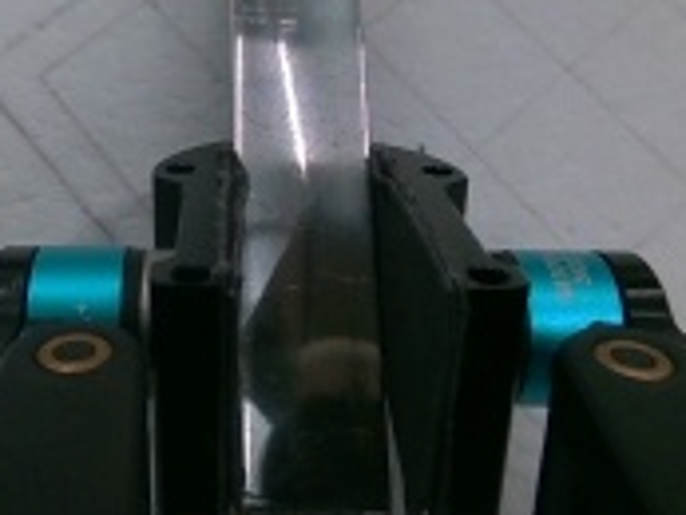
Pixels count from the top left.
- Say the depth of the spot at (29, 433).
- 2.3 in
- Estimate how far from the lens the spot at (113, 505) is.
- 2.1 in
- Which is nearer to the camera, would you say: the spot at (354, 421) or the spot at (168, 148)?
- the spot at (354, 421)
